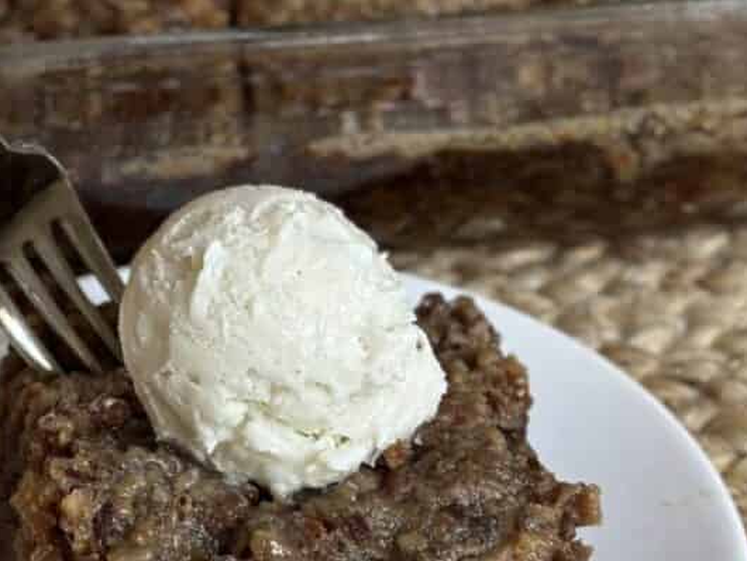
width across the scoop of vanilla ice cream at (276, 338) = 4 cm.
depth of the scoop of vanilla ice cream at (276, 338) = 42 cm.
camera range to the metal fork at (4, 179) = 47 cm.
